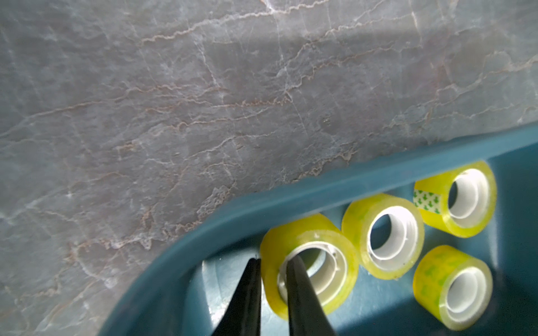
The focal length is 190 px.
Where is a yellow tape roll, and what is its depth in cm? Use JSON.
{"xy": [387, 261], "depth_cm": 11.7}
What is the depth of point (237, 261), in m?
0.108
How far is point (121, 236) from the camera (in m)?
0.098
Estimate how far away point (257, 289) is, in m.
0.078
